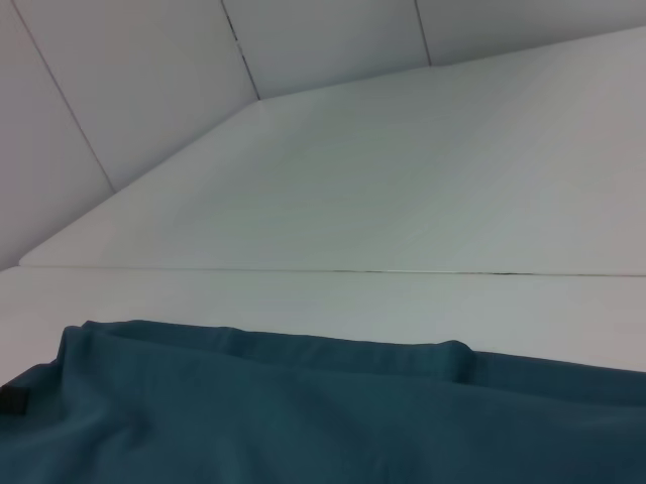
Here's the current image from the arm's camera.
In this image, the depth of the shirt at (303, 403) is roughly 0.387 m.
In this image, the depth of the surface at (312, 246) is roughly 0.588 m.
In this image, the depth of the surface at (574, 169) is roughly 0.545 m.
